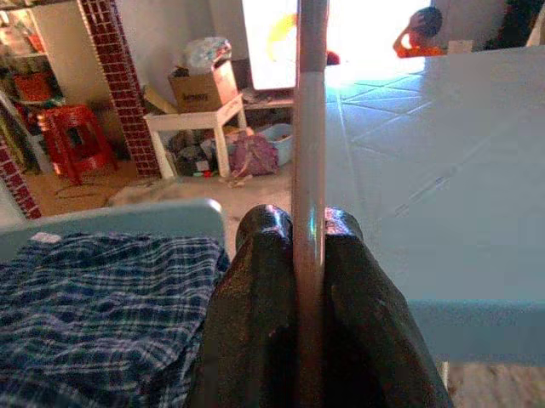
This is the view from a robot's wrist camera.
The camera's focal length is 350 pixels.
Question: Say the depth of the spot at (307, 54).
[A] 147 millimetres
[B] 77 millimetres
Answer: [B]

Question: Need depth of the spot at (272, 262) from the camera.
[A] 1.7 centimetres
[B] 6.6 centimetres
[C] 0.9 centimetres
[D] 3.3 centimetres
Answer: [B]

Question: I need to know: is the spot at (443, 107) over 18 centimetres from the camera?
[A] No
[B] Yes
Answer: [B]

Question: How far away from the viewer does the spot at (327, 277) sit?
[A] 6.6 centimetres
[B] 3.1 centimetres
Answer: [A]

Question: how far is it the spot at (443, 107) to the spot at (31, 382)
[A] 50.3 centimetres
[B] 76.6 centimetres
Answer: [A]

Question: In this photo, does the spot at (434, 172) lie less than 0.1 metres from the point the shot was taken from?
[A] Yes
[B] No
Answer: [B]

